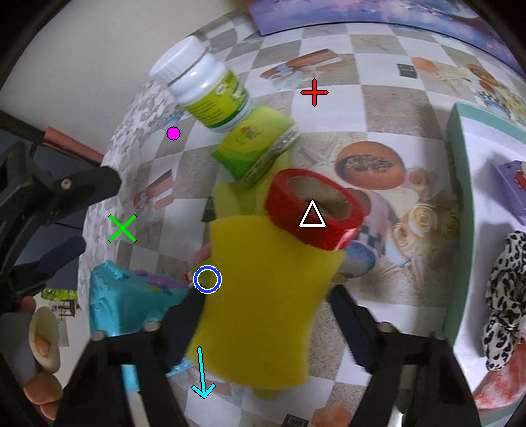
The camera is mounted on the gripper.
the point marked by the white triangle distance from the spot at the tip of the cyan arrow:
201 mm.
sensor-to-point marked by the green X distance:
255 mm.
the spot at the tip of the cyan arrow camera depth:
144 mm.
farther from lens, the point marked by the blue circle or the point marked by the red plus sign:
The point marked by the red plus sign.
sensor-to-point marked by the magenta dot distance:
240 mm.
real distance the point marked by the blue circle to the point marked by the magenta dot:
223 mm.
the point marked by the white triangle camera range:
92 mm.
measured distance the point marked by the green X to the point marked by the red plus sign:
314 mm.
